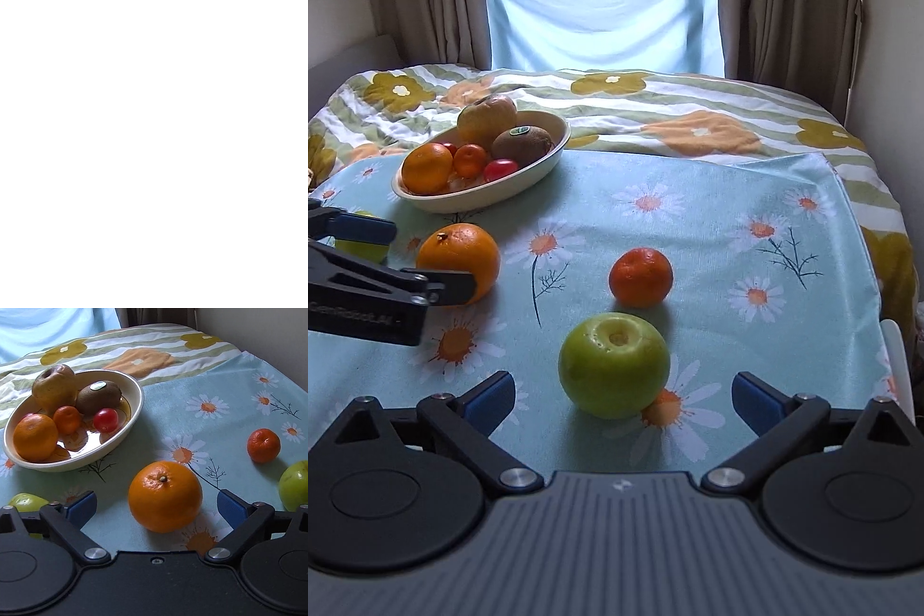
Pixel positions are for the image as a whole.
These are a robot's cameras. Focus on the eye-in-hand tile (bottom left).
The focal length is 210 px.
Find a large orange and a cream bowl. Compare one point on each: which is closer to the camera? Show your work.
Large orange: pixel (165, 495), depth ~ 14.7 cm
Cream bowl: pixel (71, 464), depth ~ 19.0 cm
Depths: 14.7 < 19.0
Closer to the camera: large orange
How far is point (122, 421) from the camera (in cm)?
26.4
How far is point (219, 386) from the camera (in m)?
0.33
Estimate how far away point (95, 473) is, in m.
0.22
